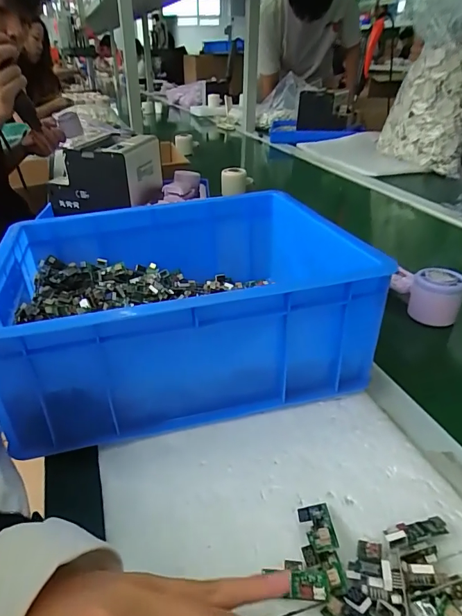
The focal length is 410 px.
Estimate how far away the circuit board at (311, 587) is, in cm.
24.2
